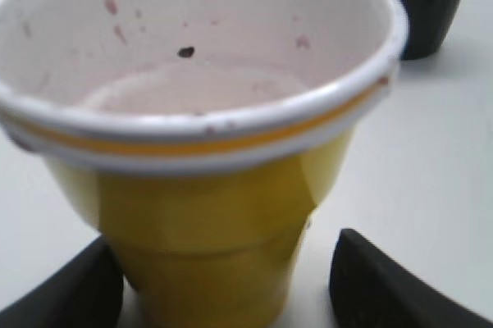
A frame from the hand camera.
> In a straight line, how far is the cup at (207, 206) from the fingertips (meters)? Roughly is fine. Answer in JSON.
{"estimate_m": 0.06}
